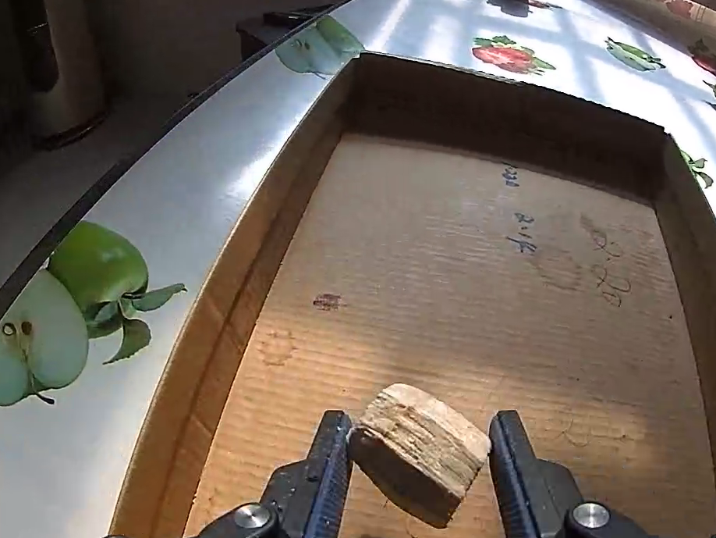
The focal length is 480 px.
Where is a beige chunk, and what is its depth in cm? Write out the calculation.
Location: (416, 447)
Opposite edges: (360, 417), (470, 485)
Apparent size = sqrt((470 - 360)**2 + (485 - 417)**2) = 129 px
Actual size ~ 3.0 cm
Distance = focal length * actual size / apparent size = 480 * 3.0 / 129 = 11.2 cm
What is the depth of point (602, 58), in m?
0.428
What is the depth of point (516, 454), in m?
0.099
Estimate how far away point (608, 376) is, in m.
0.183
